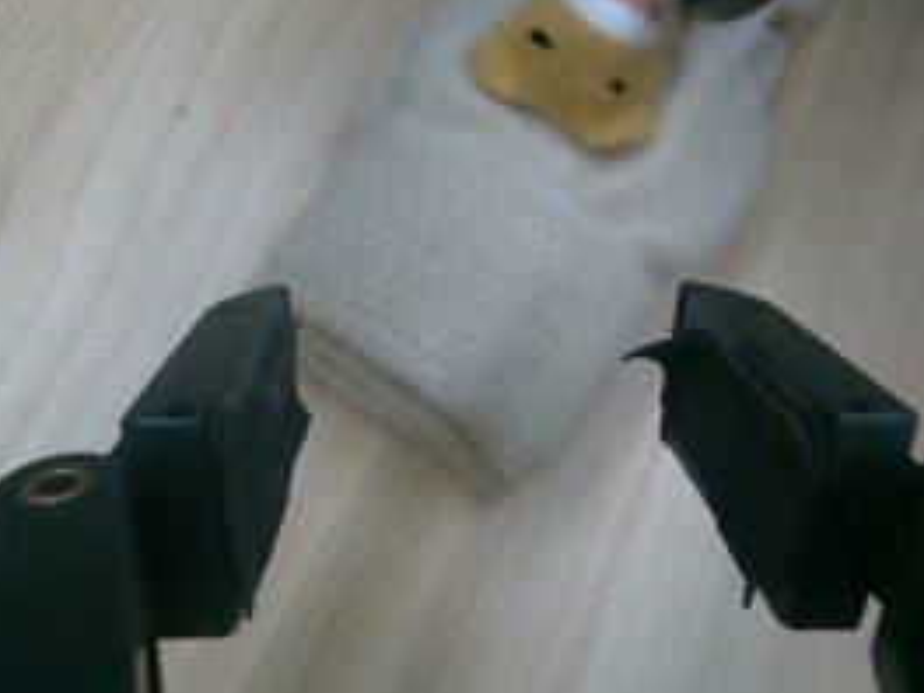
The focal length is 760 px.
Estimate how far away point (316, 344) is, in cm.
16.6
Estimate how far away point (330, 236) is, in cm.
16.0
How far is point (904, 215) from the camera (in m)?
0.217
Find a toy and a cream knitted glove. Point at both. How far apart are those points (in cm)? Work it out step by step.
Toy: pixel (572, 61), depth ≈ 15.6 cm
Cream knitted glove: pixel (481, 253), depth ≈ 15.2 cm
Difference across the image ≈ 4.4 cm
Depth difference = 15.6 - 15.2 = 0.4 cm
Total distance = sqrt(difference across the image^2 + depth difference^2) = sqrt(4.4^2 + 0.4^2) = 4.4 cm
